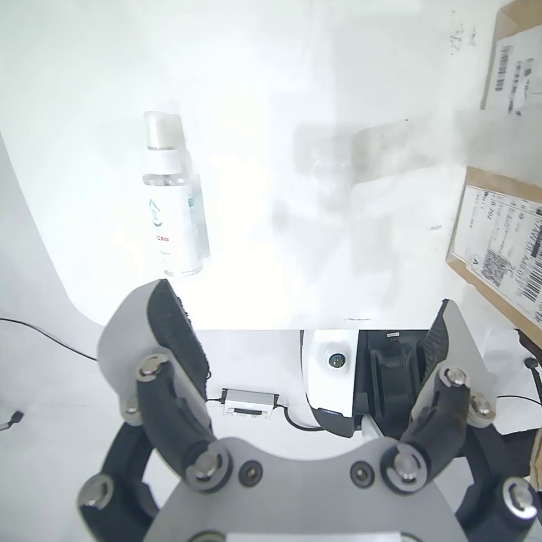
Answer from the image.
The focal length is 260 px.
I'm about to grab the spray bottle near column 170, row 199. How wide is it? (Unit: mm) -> 39 mm
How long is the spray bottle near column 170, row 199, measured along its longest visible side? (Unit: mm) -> 143 mm
